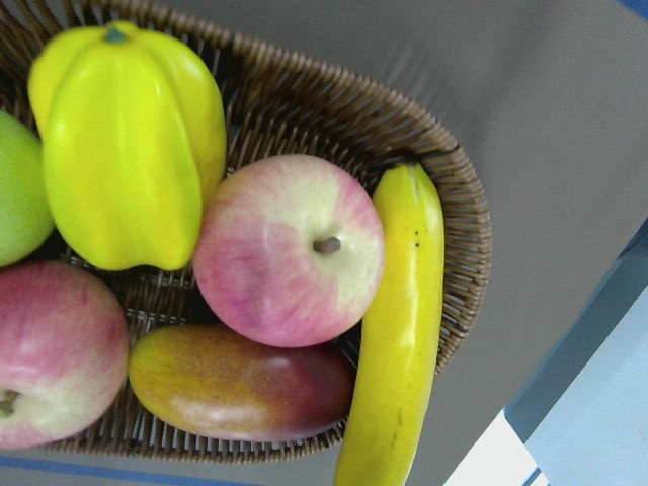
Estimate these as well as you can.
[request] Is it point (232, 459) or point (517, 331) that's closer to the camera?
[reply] Point (232, 459).
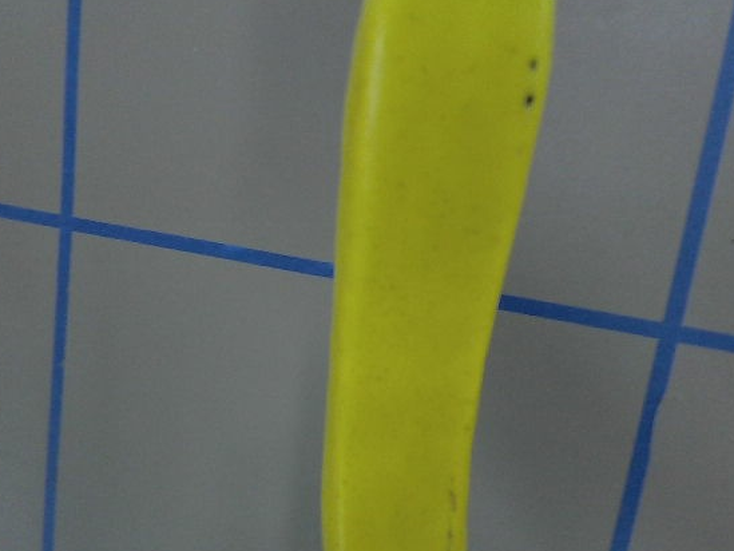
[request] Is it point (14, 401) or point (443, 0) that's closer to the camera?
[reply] Point (443, 0).
